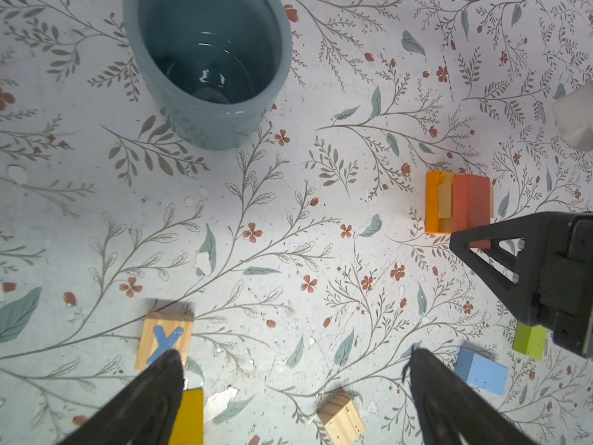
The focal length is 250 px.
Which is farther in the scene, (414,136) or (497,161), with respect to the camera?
(497,161)

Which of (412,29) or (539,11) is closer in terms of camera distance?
(412,29)

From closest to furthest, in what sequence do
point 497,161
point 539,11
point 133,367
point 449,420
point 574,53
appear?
1. point 449,420
2. point 133,367
3. point 497,161
4. point 539,11
5. point 574,53

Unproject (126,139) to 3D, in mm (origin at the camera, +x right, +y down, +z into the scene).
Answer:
(-114, -53, 173)

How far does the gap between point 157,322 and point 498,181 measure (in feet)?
1.216

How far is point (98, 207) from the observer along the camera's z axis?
16.7 cm

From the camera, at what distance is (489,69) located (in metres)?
0.295

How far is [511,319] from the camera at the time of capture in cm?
30.8

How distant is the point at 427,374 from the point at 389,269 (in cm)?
16.9

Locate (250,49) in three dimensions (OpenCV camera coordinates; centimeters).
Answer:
(-3.0, -10.7, 16.7)

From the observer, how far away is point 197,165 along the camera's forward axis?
18.7 centimetres

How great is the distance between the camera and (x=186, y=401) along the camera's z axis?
7.10 inches

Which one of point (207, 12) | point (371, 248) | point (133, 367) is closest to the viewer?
point (207, 12)

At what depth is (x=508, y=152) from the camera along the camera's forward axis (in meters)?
0.306

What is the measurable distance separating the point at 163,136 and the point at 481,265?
25.3cm

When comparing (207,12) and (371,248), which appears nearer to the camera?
(207,12)

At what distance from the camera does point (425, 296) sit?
0.261 metres

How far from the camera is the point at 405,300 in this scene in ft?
0.825

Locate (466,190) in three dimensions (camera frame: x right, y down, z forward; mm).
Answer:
(147, -26, 219)

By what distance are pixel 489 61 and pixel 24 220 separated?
1.478 feet

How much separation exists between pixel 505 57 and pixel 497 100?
2.09 inches

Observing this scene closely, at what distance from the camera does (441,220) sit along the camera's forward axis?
0.809 feet

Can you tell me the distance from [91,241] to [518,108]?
457 millimetres
